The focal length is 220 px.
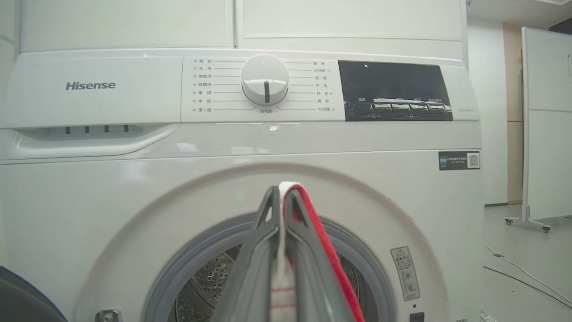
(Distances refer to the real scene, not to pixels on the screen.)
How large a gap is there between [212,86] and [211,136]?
0.056 metres

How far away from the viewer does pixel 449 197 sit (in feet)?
0.844

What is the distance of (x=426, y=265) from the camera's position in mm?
273

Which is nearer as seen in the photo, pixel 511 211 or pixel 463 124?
pixel 463 124

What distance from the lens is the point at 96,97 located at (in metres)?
0.223

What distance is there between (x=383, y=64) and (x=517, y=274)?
1.654m

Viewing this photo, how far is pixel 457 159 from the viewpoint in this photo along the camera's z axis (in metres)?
0.262

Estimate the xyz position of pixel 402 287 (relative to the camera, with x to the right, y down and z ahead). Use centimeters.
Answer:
(14.9, 14.7, 27.7)

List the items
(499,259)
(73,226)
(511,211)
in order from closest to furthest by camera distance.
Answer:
(73,226) → (499,259) → (511,211)

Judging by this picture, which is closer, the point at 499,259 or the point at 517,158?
the point at 499,259

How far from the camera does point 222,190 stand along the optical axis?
244 mm

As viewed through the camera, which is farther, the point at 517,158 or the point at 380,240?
the point at 517,158

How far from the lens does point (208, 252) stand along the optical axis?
250 mm

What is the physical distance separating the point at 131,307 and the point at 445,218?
381mm

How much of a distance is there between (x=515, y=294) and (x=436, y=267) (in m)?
1.279

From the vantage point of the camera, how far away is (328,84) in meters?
0.256

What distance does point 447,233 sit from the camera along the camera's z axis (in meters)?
0.260

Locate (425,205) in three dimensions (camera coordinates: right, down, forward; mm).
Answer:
(164, 39, 255)

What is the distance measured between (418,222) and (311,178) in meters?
0.139

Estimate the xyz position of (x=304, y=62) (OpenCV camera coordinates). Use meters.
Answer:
(0.022, -0.130, 0.257)

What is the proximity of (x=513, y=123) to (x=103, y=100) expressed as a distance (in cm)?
367.6

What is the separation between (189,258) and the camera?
24.9cm

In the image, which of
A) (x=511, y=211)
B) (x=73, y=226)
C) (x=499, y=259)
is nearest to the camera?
(x=73, y=226)
